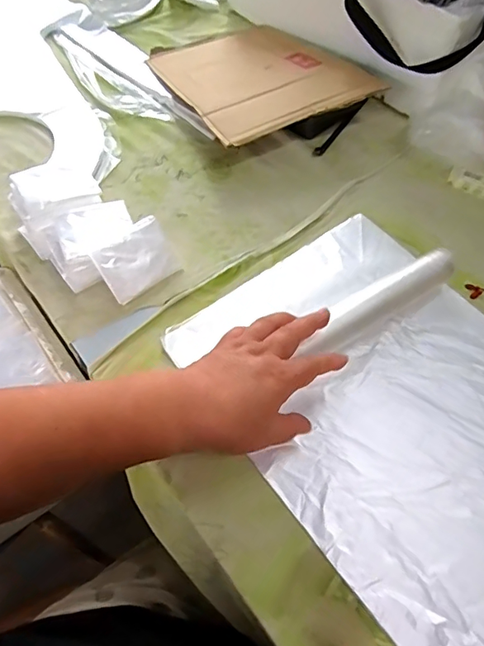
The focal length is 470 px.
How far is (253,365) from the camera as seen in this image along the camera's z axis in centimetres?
37.7

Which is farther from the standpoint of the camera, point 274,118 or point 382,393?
point 274,118

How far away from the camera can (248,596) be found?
0.380 m

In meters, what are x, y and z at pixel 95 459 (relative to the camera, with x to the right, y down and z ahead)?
(-0.100, 0.093, 0.318)

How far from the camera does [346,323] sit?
0.478 meters

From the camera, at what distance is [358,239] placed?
1.869ft

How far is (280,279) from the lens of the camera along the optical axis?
1.776 feet

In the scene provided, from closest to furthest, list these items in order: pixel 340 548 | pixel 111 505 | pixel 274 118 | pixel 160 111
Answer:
pixel 340 548 → pixel 274 118 → pixel 160 111 → pixel 111 505

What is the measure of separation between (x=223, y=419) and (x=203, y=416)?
0.051 feet

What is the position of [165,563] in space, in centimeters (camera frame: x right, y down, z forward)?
(-7.9, 25.0, 48.4)

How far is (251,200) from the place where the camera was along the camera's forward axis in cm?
60.9

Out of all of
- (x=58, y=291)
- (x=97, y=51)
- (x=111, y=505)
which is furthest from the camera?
(x=111, y=505)

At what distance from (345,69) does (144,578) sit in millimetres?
700

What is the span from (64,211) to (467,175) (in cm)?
51.1

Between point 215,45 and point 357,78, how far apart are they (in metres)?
0.270

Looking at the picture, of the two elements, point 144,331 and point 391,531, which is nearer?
point 391,531

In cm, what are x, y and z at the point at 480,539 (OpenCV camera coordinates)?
(20.6, 18.7, 40.2)

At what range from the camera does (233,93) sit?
2.166ft

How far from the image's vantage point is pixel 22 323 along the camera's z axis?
581 millimetres

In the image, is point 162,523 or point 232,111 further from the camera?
point 232,111

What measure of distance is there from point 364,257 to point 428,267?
77 millimetres

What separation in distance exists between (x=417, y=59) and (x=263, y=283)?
39.1 cm

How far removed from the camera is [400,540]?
1.314 feet
